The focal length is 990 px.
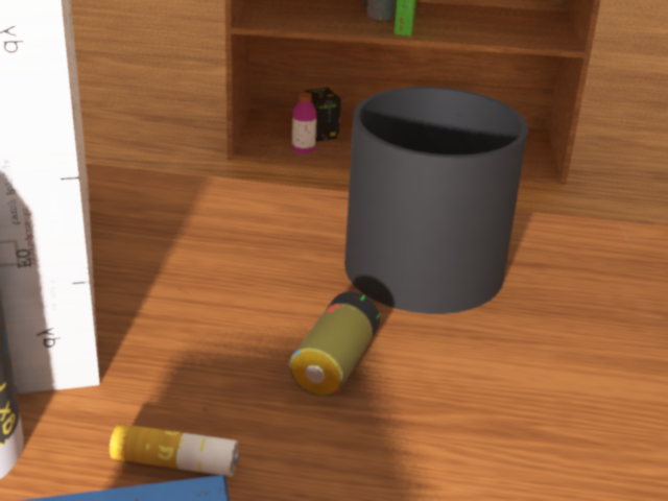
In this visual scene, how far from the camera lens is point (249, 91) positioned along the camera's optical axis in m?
2.600

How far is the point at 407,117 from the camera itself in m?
0.537

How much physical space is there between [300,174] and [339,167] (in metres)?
0.104

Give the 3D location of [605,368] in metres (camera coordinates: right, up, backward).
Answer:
(0.130, -0.057, -0.472)

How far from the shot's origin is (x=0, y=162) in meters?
0.379

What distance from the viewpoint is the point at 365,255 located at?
50.5 centimetres

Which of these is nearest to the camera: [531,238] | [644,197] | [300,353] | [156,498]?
[156,498]

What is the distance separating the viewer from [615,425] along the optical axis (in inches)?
17.21

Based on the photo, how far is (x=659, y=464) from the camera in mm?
417

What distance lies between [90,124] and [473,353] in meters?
2.194

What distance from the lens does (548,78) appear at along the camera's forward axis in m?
2.525

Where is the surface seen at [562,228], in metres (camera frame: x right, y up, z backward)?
(0.136, 0.013, -0.587)

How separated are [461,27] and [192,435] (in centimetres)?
201.5

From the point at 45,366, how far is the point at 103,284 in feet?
0.291

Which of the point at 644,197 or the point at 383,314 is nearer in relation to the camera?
the point at 383,314

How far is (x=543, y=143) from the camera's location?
252.0 centimetres

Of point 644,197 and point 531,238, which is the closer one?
point 531,238

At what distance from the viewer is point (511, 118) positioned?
0.509 metres

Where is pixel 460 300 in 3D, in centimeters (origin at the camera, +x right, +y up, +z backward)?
(6.5, -2.5, -50.3)

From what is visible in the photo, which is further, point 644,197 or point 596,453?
point 644,197

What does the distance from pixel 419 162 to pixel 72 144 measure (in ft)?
0.532

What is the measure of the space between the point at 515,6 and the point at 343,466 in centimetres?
218.8

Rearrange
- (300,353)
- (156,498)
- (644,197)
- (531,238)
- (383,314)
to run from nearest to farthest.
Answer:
(156,498) < (300,353) < (383,314) < (531,238) < (644,197)
